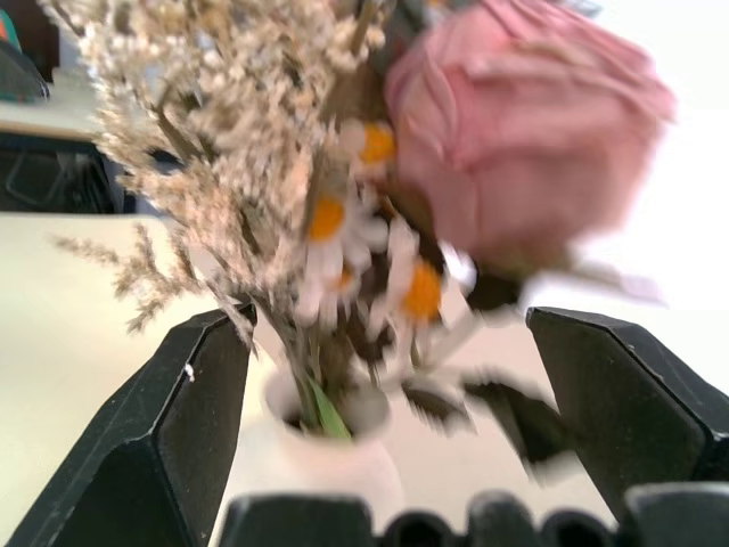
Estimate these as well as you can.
Operator: Which is closest to the camera between point <92, 433> and point <594, 440>?
Robot: point <92, 433>
Operator: How far from the camera would you say point <198, 320> is?
Robot: roughly 84 millimeters
Operator: From where this photo was taken, how far away is point <248, 506>?
Robot: roughly 49 millimeters
Operator: Give the 3D distance separating point <92, 433> and point <199, 353>.
Robot: roughly 18 millimeters
